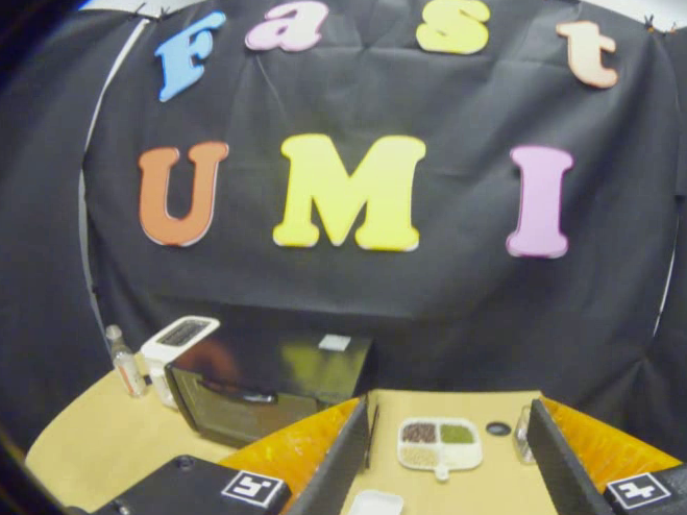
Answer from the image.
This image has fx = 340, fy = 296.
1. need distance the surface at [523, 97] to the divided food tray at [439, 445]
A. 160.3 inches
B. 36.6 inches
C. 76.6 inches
B.
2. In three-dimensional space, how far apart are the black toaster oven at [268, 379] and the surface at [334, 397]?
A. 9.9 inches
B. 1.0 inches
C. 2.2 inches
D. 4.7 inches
D.
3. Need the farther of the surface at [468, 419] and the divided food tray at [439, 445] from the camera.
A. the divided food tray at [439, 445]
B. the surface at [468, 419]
B.
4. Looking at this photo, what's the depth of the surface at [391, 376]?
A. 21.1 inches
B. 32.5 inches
B.
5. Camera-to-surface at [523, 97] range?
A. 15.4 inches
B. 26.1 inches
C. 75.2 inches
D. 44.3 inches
B.
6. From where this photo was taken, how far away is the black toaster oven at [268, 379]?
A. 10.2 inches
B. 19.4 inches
B.
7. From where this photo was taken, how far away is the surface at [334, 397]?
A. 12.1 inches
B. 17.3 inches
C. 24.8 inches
B.
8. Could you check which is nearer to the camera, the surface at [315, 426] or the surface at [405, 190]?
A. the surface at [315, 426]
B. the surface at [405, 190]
A.
